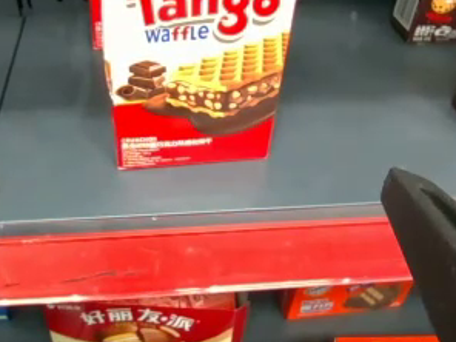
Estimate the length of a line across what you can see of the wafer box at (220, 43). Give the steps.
Actual span ~ 9.8 cm
Opposite edges: (103, 43), (288, 43)
Apparent span = 288 - 103 = 185 px
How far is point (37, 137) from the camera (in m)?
0.34
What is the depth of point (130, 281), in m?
0.28
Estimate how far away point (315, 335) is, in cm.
65.4
